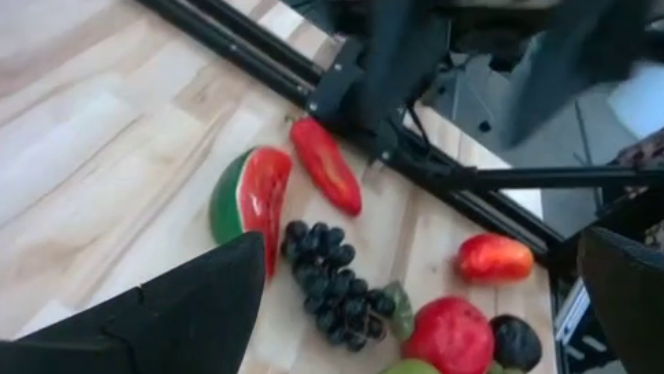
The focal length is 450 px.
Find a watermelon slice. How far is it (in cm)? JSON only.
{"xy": [251, 187], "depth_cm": 39.8}
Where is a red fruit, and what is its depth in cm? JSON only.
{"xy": [449, 341], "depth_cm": 39.1}
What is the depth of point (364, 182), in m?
0.541
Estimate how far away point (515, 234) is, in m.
0.637
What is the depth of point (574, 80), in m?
0.165
